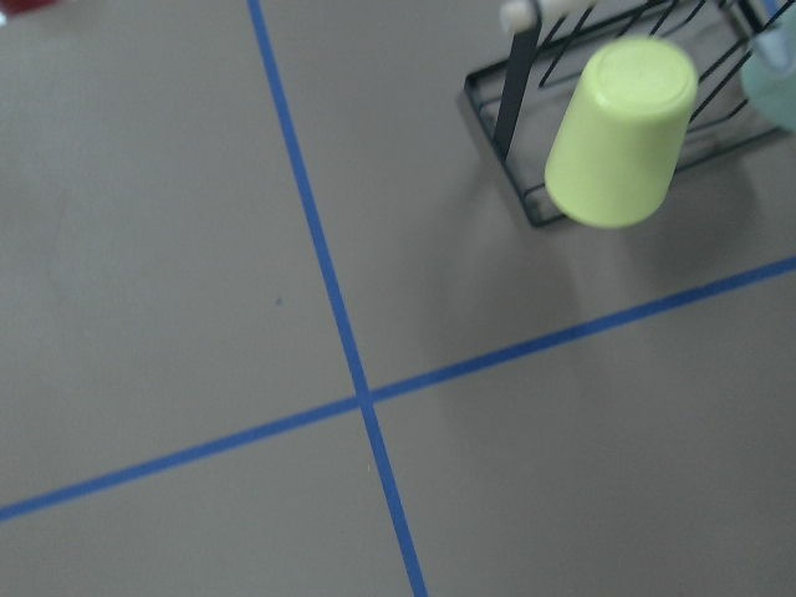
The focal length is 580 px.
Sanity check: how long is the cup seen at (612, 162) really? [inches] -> 4.1 in
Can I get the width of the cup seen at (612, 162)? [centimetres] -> 6.4 cm
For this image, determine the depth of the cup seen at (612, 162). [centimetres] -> 31.2 cm
